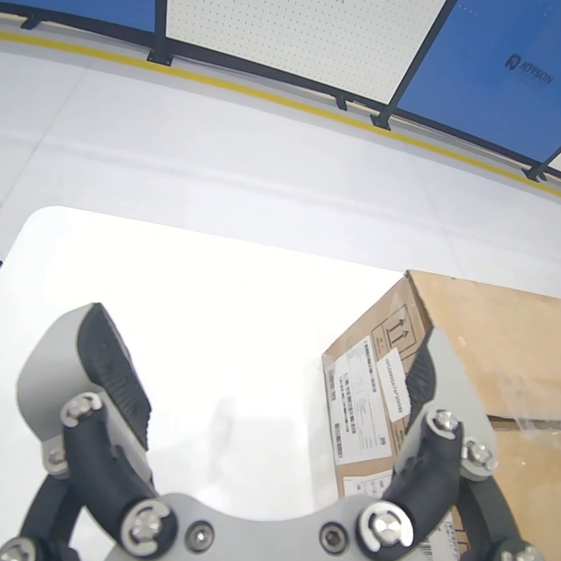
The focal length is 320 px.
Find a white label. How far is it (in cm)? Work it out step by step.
Pixel: (393, 378)
Endpoints: (387, 354), (401, 418)
Size in pixels = sqrt((401 - 387)^2 + (418 - 354)^2) = 66 px
True size: about 4.5 cm
Distance from the camera = focal length * true size / size in pixels = 320 * 4.5 / 66 = 21.8 cm
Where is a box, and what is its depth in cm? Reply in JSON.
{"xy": [558, 341], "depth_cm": 24.0}
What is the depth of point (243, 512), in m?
0.28
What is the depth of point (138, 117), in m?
1.49
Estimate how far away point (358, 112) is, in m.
2.16
